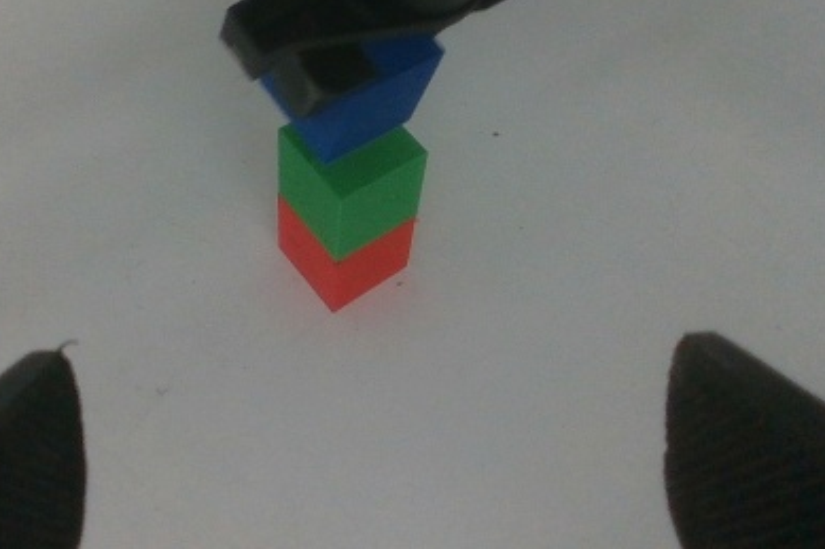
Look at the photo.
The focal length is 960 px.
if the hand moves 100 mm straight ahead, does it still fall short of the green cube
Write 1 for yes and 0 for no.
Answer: 1
